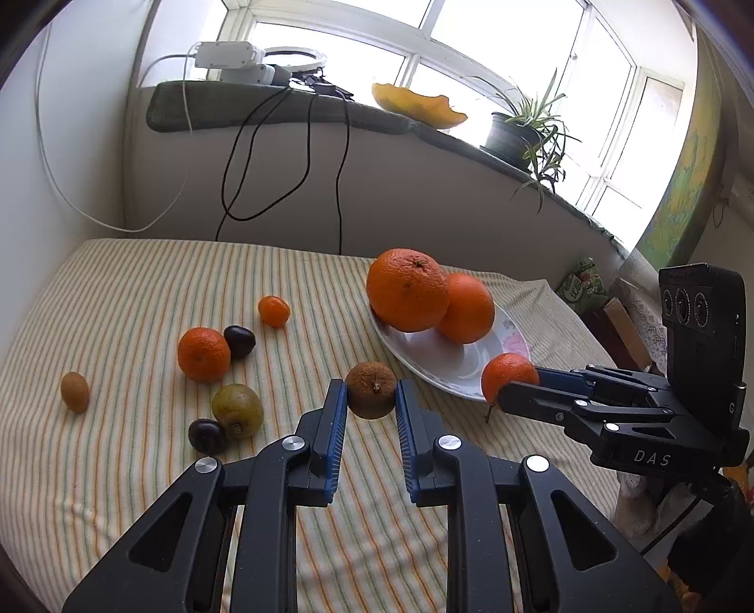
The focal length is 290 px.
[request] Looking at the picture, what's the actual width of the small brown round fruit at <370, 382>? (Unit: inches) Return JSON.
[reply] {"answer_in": 0.8}
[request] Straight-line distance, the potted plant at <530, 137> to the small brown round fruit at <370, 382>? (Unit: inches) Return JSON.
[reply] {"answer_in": 24.3}
